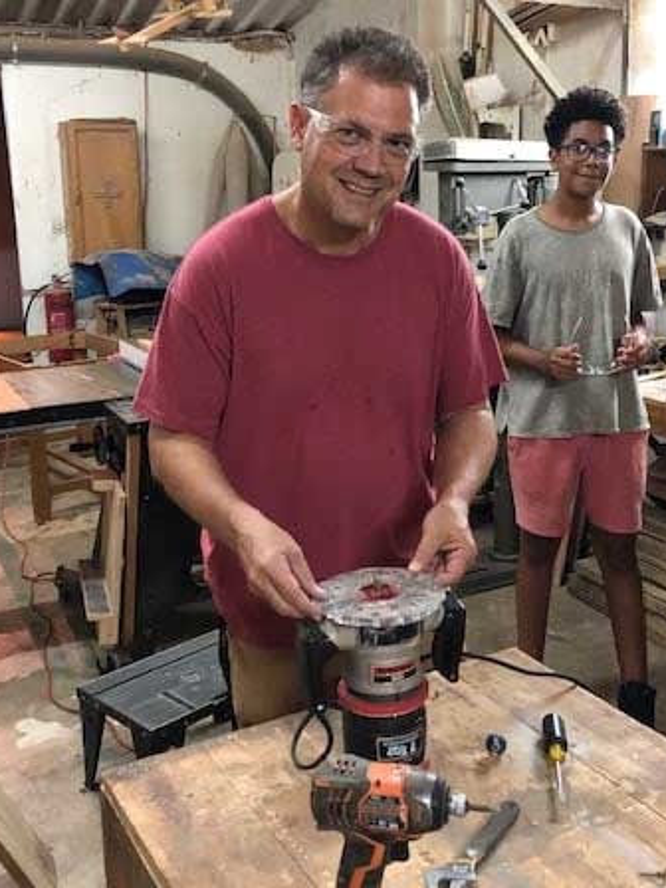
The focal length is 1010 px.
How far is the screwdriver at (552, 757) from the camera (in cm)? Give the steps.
Opposite edges: (556, 712), (556, 802)
Actual size across the view ~ 11.0 cm
Size in pixels = 802 - 712 = 90 px
Distance = focal length * actual size / size in pixels = 1010 * 11.0 / 90 = 123.4 cm
